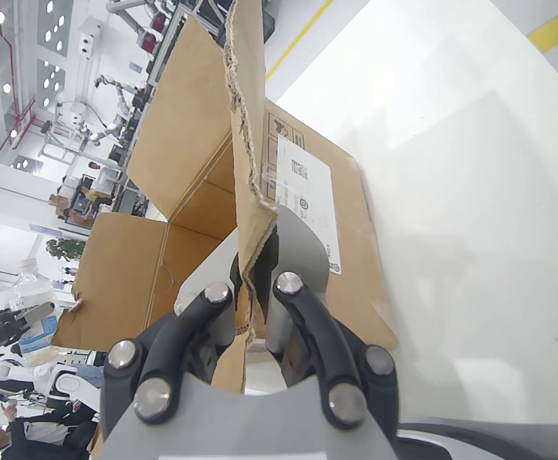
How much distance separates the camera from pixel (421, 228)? Approx. 25.8 cm
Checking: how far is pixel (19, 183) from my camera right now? Approx. 372.5 cm
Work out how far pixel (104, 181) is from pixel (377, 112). Approx. 463.8 cm
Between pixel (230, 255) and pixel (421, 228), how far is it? Approx. 22.1 cm
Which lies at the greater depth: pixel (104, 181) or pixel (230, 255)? Pixel (104, 181)
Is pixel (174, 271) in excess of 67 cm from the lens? No
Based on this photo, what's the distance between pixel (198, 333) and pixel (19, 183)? Approx. 568.0 cm
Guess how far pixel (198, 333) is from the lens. Approx. 7.3 cm
